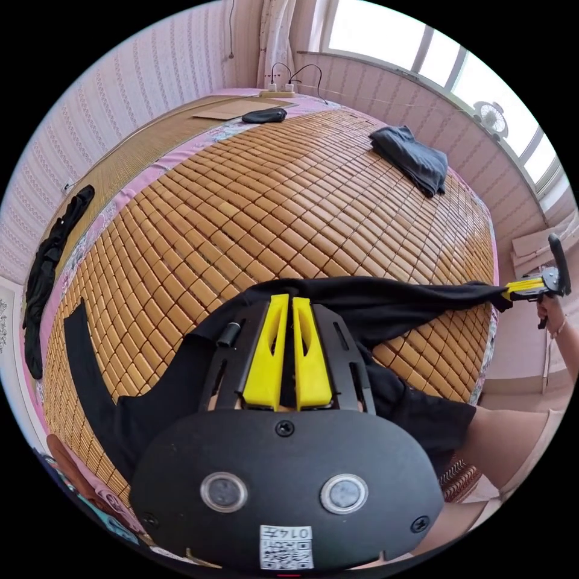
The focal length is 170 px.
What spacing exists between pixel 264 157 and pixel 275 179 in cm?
10.4

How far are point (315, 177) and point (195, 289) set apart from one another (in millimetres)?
324

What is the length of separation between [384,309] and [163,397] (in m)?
0.346

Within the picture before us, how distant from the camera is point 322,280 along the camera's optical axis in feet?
0.765

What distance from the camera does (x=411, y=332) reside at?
0.226 metres

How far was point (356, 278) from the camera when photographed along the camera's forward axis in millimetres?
231

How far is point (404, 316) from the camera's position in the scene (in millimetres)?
222

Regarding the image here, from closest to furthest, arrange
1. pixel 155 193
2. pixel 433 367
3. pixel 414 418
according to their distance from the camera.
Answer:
1. pixel 414 418
2. pixel 433 367
3. pixel 155 193

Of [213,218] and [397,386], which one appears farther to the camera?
[213,218]

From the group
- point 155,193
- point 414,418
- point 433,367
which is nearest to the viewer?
point 414,418

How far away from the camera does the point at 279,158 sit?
0.323 metres

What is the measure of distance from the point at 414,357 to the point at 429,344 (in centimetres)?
4.4

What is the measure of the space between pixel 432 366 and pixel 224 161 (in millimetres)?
608

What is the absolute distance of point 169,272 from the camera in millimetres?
229

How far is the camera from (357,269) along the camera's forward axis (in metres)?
0.251

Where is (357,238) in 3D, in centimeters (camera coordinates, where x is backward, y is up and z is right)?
(-26.8, 9.9, 11.5)

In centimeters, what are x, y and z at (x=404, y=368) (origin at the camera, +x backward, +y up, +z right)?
(-21.1, -11.0, 17.4)

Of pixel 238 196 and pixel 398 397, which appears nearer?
pixel 398 397

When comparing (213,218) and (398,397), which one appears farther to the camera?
(213,218)

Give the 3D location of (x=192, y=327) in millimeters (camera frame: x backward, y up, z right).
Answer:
(-213, -43, -140)

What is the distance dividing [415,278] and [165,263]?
43.2 cm

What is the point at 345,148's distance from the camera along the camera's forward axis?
1.186 ft

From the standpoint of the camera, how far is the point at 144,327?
0.668 feet
